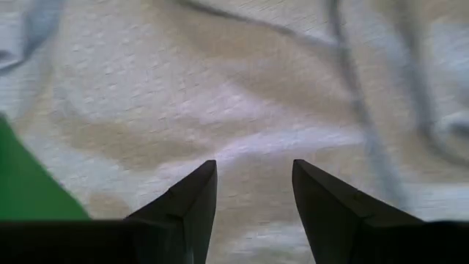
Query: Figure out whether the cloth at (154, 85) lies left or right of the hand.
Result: left
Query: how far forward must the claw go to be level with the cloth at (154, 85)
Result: 0.084 m forward.
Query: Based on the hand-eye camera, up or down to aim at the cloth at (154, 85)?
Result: Shift up, then it points at the cloth at (154, 85).
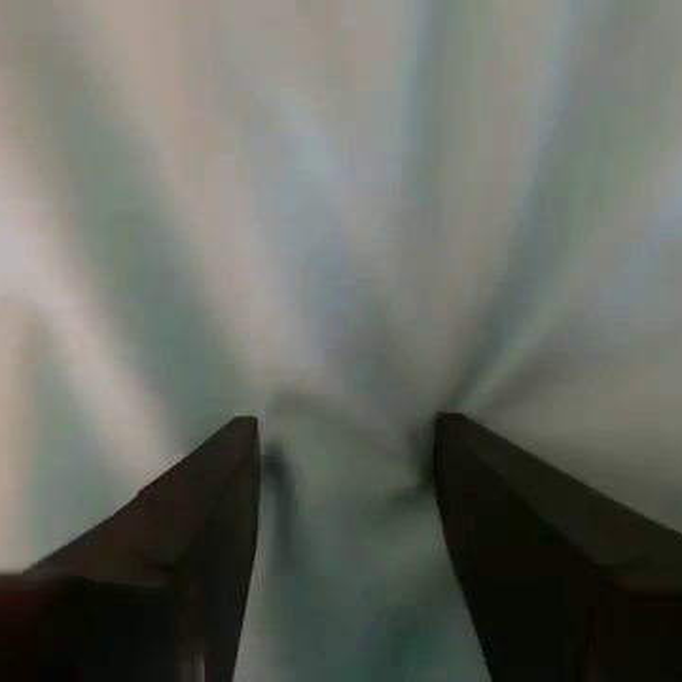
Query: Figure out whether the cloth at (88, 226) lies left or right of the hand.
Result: left
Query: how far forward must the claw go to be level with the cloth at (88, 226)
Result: 0.025 m forward.
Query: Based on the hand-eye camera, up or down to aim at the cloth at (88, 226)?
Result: Shift up, then it points at the cloth at (88, 226).
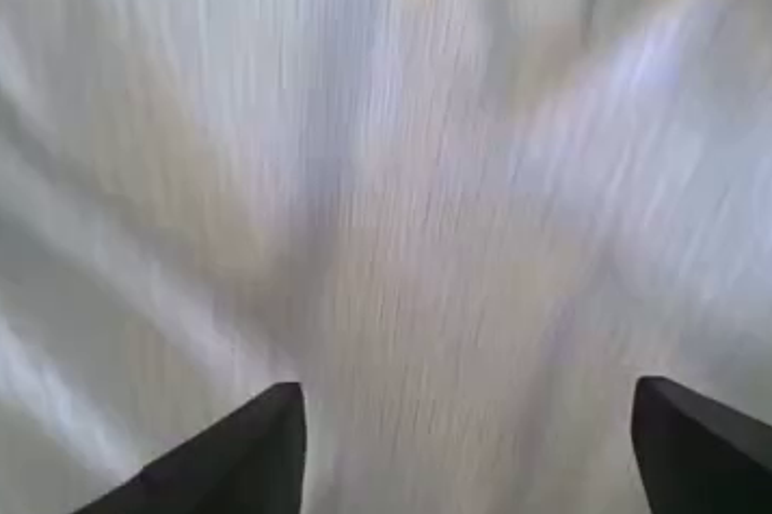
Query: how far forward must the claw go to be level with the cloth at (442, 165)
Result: 0.068 m forward.
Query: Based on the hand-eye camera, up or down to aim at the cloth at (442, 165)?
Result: Shift up, then it points at the cloth at (442, 165).
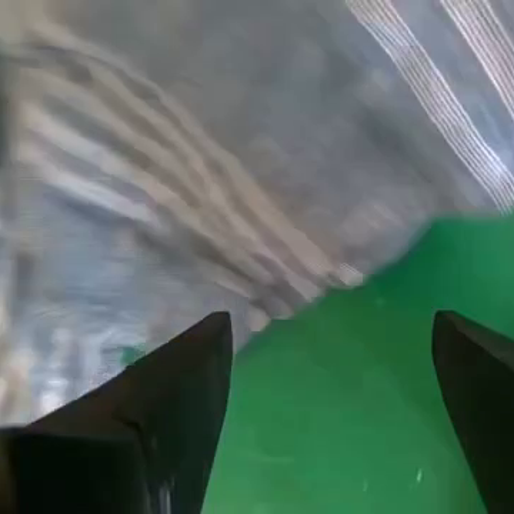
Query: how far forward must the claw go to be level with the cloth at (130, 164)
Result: 0.120 m forward.
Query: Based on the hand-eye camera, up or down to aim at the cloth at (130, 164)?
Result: Shift up, then it points at the cloth at (130, 164).
